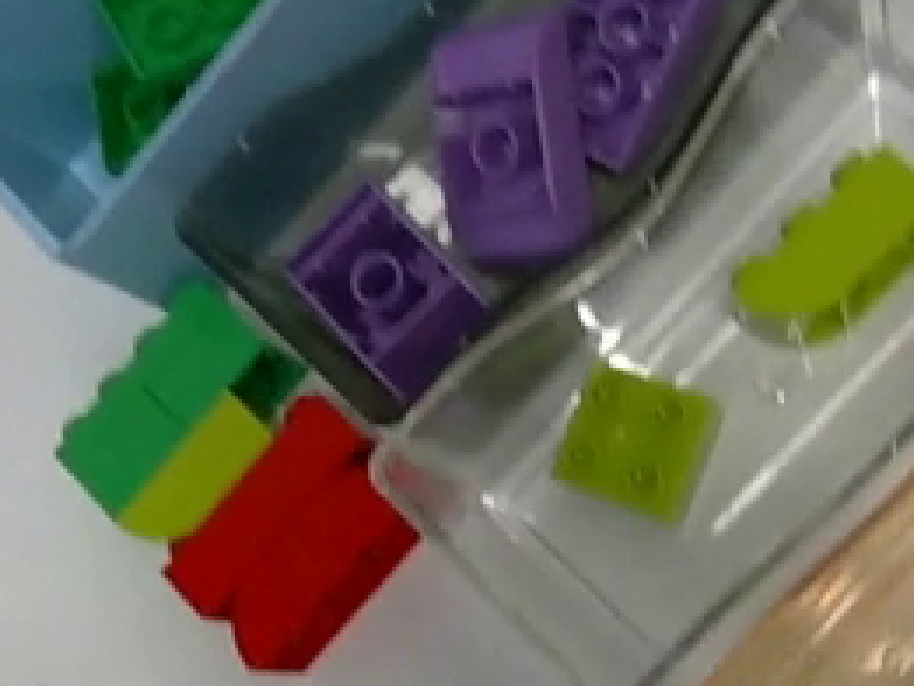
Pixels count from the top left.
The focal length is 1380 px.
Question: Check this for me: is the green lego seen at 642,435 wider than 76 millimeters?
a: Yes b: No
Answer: b

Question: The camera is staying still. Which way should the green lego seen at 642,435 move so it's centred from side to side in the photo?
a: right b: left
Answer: b

